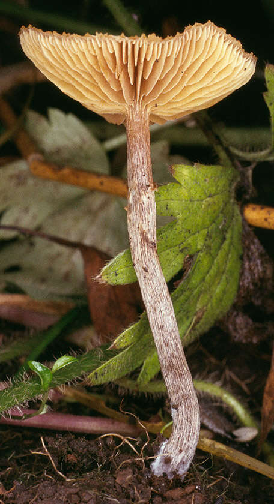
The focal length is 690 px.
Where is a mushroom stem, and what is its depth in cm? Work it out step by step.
Position in the image: (158, 298)
Edge pixels: (131, 106), (182, 475)
Apparent size = sqrt((182 - 131)**2 + (475 - 106)**2) = 373 px
True size ~ 5.1 cm
Distance from the camera = focal length * true size / apparent size = 690 * 5.1 / 373 = 9.4 cm
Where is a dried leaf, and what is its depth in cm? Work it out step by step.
Position in the image: (108, 298)
Edge pixels: (88, 246), (120, 332)
Apparent size = sqrt((120 - 88)**2 + (332 - 246)**2) = 92 px
True size ~ 1.5 cm
Distance from the camera = focal length * true size / apparent size = 690 * 1.5 / 92 = 11.2 cm
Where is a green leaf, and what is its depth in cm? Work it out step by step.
Position in the image: (178, 249)
Edge pixels: (138, 380), (226, 168)
Apparent size = sqrt((226 - 138)**2 + (380 - 168)**2) = 230 px
True size ~ 3.4 cm
Distance from the camera = focal length * true size / apparent size = 690 * 3.4 / 230 = 10.2 cm
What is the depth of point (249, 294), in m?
0.11
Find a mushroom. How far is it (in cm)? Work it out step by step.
Position in the image: (135, 104)
Edge pixels: (135, 39), (182, 474)
Apparent size = sqrt((182 - 135)**2 + (474 - 39)**2) = 438 px
True size ~ 6.0 cm
Distance from the camera = focal length * true size / apparent size = 690 * 6.0 / 438 = 9.5 cm
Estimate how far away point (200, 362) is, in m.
0.12
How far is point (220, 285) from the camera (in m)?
0.11
